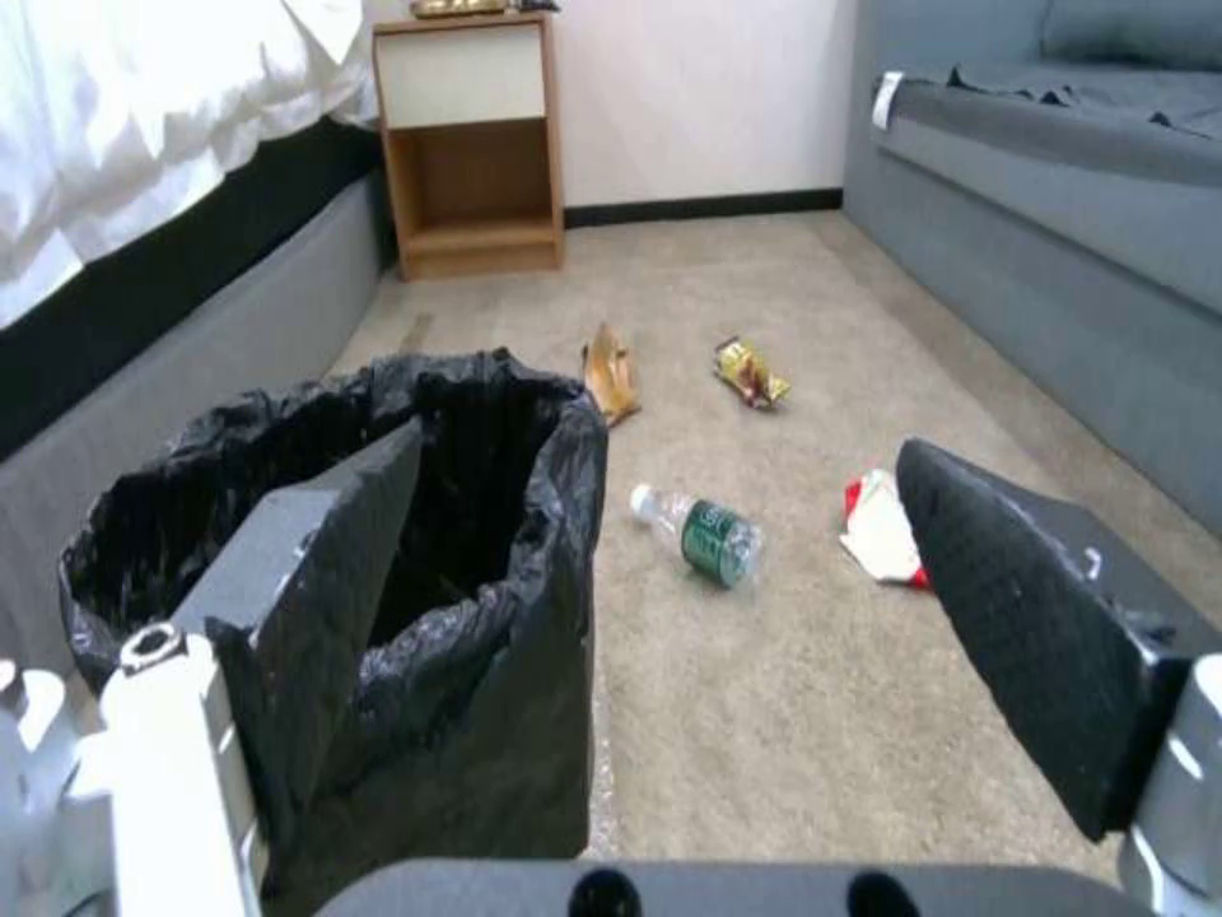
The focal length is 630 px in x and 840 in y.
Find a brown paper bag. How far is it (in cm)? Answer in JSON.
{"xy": [611, 375], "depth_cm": 98.9}
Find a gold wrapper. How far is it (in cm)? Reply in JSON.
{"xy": [750, 372], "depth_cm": 103.4}
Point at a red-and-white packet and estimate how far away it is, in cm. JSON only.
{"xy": [881, 529], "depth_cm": 71.0}
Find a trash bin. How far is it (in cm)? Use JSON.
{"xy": [497, 688], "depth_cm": 26.4}
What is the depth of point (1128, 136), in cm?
80.2
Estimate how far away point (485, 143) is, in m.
1.692
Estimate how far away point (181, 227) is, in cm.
84.1
